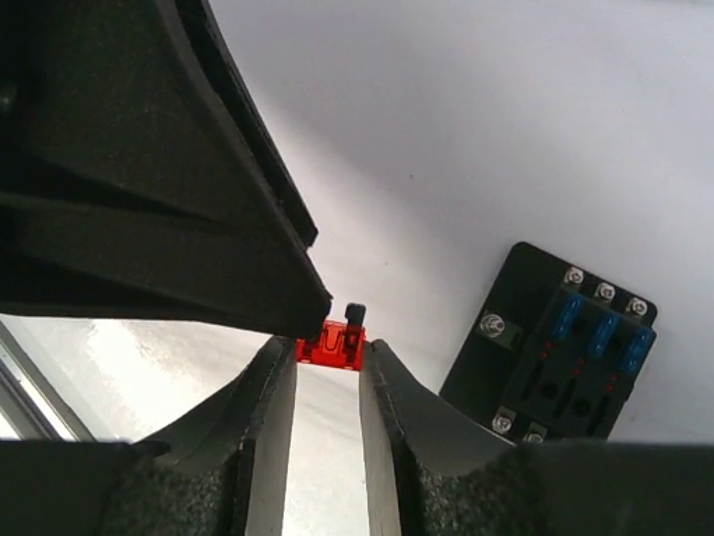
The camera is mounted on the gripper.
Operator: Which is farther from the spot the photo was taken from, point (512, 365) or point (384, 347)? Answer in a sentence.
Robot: Point (512, 365) is farther.
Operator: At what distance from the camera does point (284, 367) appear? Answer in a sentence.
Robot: It's roughly 12.4 cm from the lens.
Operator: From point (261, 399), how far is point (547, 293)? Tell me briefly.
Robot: roughly 18.9 cm
